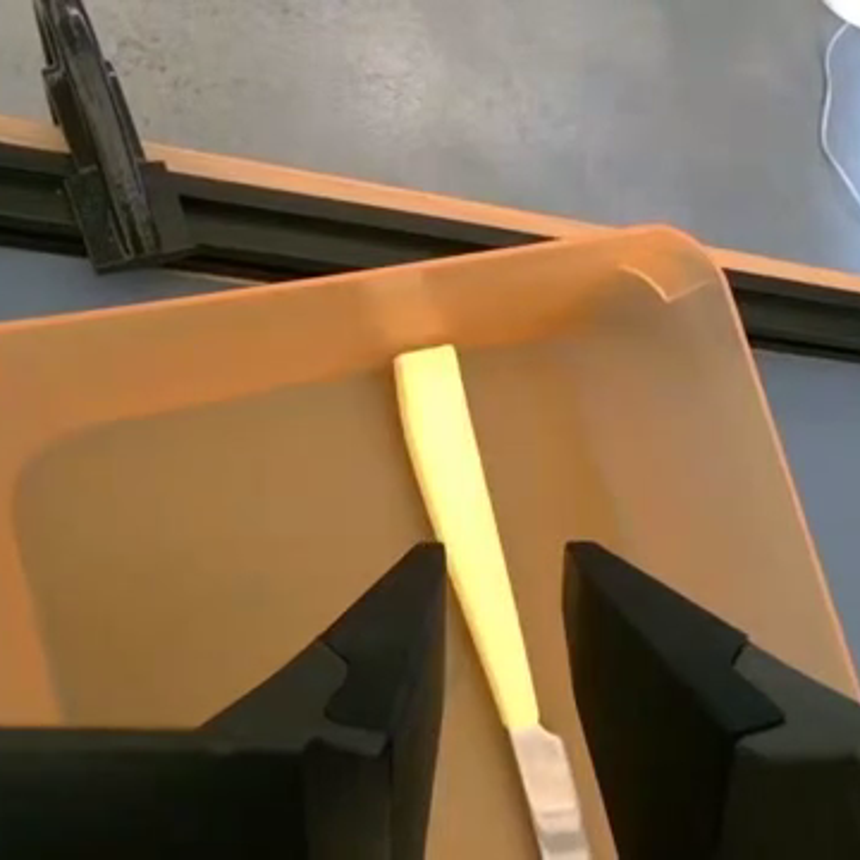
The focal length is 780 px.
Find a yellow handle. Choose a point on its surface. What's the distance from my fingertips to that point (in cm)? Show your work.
Where the fingertips would meet: pixel (501, 573), depth ≈ 11.0 cm
Yellow handle: pixel (431, 390), depth ≈ 22.2 cm
Ahead = object depth − fingertip depth = 22.2 − 11.0 = 11.2 cm
Right of the fingertips ≈ -1.0 cm
Down from the fingertips ≈ -3.3 cm
Straight-line distance = √(ahead² + right² + down²) = √(11.2² + (-1.0)² + (-3.3)²) = 11.7 cm
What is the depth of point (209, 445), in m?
0.213
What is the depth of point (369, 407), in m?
0.230
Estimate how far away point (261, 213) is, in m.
0.214
